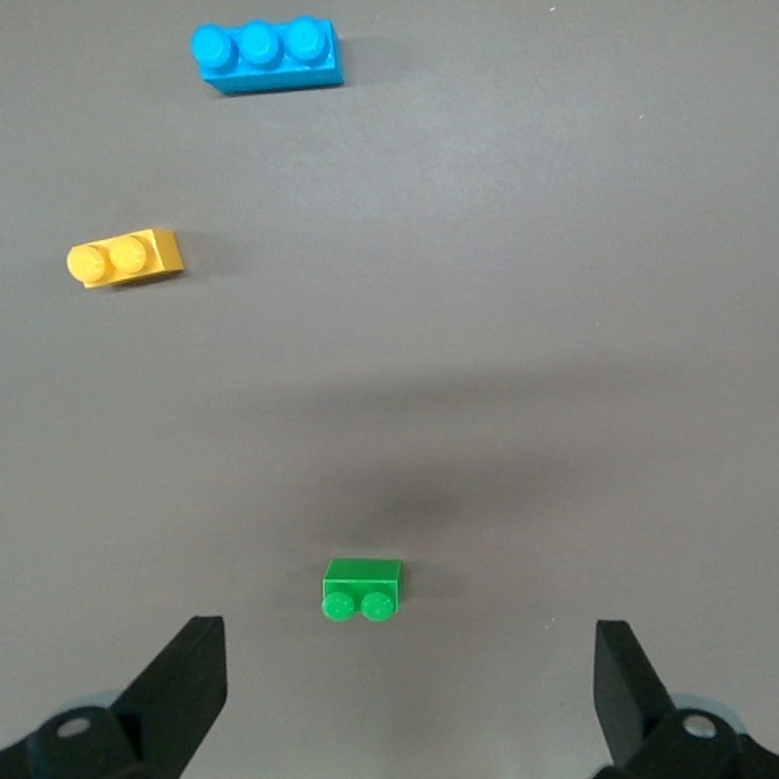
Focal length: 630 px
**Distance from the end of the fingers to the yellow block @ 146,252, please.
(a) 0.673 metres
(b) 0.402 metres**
b

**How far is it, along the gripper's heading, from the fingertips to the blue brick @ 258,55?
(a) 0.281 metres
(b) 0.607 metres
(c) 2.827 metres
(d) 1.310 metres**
a

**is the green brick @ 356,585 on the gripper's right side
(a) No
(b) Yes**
a

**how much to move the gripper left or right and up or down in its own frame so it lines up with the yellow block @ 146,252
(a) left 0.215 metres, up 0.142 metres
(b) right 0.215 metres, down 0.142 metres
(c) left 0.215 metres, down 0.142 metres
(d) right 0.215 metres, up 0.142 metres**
a

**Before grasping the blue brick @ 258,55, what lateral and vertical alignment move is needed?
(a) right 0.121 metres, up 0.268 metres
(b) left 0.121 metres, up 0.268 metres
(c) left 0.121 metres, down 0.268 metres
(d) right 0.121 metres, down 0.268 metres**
b

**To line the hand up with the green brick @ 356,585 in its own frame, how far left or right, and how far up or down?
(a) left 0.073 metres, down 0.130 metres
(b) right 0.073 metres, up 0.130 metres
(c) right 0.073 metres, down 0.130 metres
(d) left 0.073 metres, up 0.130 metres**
a

